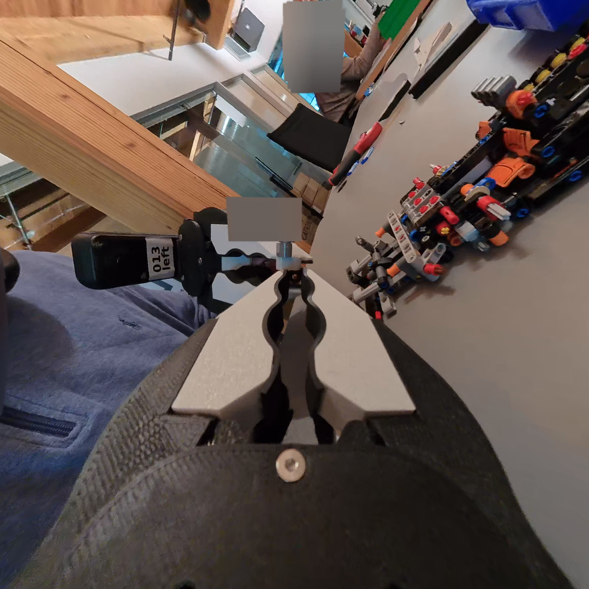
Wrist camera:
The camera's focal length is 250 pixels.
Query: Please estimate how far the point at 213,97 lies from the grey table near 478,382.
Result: roughly 501.5 cm
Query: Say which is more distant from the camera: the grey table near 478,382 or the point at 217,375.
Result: the grey table near 478,382
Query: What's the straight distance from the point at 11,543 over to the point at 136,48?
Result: roughly 440.5 cm
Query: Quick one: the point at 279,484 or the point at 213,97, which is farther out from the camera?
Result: the point at 213,97
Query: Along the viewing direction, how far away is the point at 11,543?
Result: roughly 17.7 cm
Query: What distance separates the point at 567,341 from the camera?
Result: roughly 9.9 cm
